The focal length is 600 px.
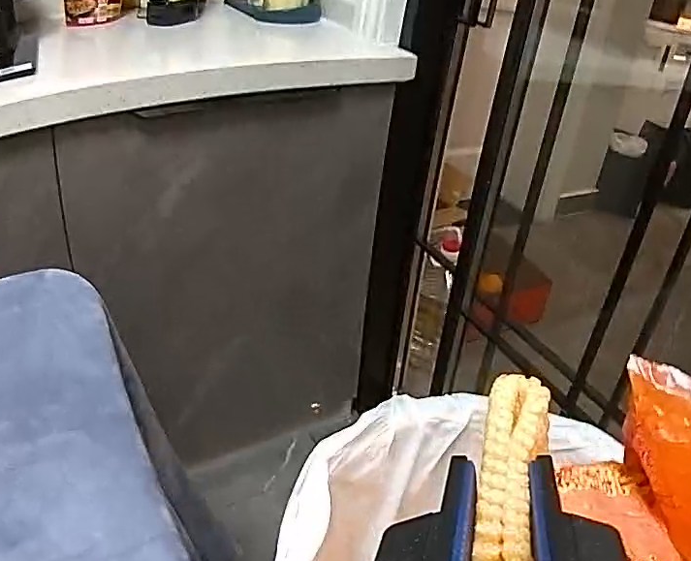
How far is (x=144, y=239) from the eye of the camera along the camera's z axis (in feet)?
2.68

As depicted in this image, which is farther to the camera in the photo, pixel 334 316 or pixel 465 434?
pixel 334 316

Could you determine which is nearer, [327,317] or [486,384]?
[486,384]

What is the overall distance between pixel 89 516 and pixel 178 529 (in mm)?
51

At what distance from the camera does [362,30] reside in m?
0.92

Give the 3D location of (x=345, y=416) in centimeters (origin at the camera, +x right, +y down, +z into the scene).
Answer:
(-0.6, 29.7, 130.0)

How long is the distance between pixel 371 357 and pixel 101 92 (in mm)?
774

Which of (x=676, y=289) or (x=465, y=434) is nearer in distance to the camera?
(x=465, y=434)

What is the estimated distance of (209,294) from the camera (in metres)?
0.93

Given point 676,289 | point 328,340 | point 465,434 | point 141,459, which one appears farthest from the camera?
point 328,340

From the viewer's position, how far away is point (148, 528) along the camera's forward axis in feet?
0.94

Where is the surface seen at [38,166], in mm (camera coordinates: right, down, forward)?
(-399, -145, 680)

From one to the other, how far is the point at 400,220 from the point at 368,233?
6.6 centimetres

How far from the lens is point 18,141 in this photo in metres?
0.65

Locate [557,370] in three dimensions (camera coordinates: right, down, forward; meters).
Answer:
(0.296, 0.127, 0.792)

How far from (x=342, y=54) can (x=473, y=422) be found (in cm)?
61.7

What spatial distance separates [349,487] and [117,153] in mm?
565

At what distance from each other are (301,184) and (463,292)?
302 mm

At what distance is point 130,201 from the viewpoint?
77.5 cm

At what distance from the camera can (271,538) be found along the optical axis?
42.90 inches

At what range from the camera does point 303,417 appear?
48.41 inches

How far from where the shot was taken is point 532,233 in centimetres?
79.0

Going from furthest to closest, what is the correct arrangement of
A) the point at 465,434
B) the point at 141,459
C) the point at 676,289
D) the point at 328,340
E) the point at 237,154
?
the point at 328,340, the point at 237,154, the point at 676,289, the point at 465,434, the point at 141,459
